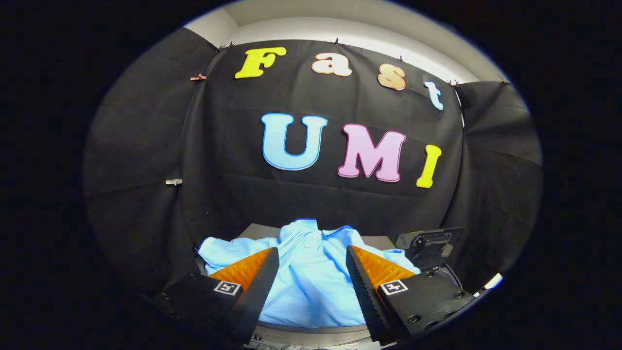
Question: How far off is the surface at (422,189) from whoever took this picture?
(A) 848 mm (B) 1285 mm
Answer: A

Question: How far off is the grey bench at pixel (374,241) from whoever took this picture?
(A) 238 mm (B) 365 mm
Answer: B

Question: How far off is the surface at (409,178) from whoever took this picture?
(A) 1314 mm (B) 832 mm (C) 527 mm (D) 334 mm
Answer: B

